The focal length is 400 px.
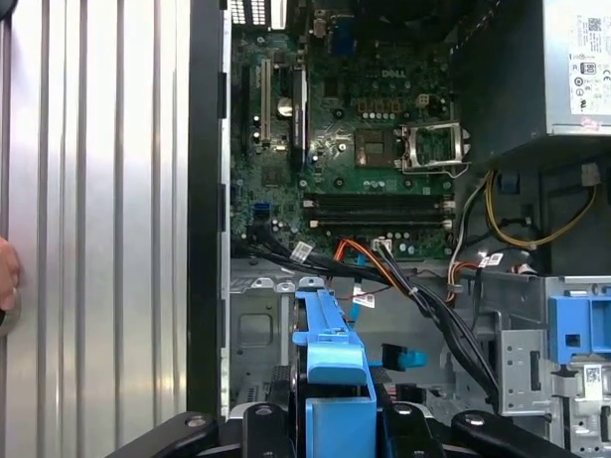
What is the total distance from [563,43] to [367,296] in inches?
10.12

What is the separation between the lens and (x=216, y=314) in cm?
25.2

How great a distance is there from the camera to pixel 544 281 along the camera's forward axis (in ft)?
0.925

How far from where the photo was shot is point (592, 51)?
0.977ft

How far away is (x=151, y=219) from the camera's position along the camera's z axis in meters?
0.424

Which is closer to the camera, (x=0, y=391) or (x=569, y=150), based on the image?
(x=569, y=150)

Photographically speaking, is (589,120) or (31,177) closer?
(589,120)

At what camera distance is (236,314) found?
0.419m

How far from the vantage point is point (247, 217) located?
0.410 meters

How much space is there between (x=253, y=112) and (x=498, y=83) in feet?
0.773

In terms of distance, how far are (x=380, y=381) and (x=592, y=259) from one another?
1.088 ft

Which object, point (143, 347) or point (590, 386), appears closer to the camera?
point (590, 386)

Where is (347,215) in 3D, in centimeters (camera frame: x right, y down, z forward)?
(4.3, -1.4, 40.8)

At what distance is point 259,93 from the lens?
1.364 ft

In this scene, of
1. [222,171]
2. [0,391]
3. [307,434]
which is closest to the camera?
[307,434]

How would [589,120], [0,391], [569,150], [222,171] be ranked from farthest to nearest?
[0,391]
[569,150]
[589,120]
[222,171]

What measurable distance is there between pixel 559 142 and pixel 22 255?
1.707 ft

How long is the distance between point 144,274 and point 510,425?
388 mm

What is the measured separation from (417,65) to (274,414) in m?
0.420

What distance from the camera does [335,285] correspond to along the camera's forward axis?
0.383 metres

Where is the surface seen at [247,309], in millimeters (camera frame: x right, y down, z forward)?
(-62, 86, 420)

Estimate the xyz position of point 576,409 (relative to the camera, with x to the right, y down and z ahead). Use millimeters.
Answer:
(192, 128, 277)

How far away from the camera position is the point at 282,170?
417 millimetres
